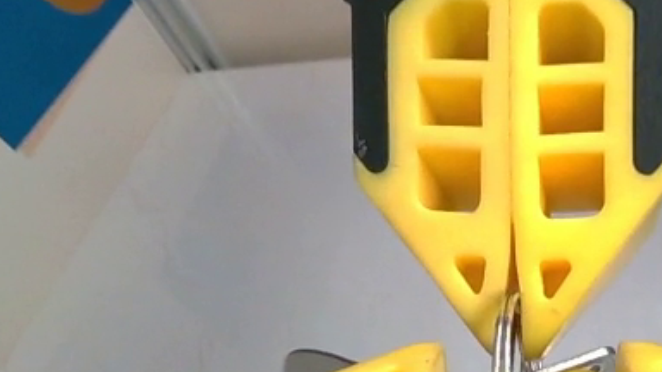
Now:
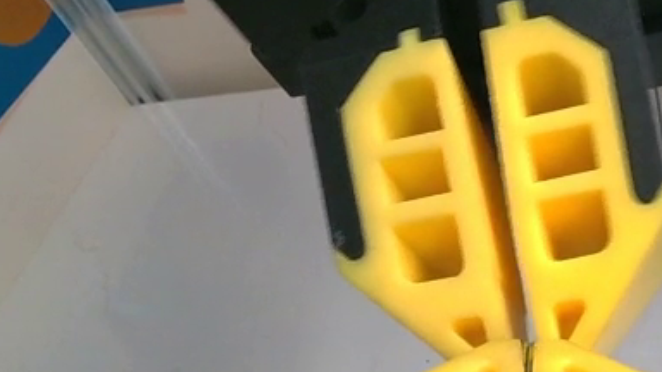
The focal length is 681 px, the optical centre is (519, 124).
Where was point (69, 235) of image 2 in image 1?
[131, 196]
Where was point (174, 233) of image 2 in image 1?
[230, 198]
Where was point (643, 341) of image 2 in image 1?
out of view
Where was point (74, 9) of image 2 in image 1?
out of view
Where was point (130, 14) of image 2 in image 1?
out of view
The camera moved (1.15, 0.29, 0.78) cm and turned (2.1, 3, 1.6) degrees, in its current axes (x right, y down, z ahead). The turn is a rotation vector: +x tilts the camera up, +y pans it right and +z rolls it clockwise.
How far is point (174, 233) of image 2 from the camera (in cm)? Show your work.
Match in image 1: (230, 198)
Lens distortion: small
With the camera's turn undone = (230, 198) rotated by (-2.1, -3, -1.6) degrees = (188, 234)
Parallax in x = 188 - 174 = 14 px
Pixels from centre = 188 - 519 = -331 px
Depth = (focal length × move right - pixels from centre × move ahead) / parallax = (681 × 1.15 - (-331) × 0.78) / 14 = (783.15 - (-258.18)) / 14 = 1041.33 / 14 = 74.4 cm
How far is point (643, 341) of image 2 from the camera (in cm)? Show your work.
Match in image 1: out of view, so can't triangulate
Depth ≈ 55.4 cm
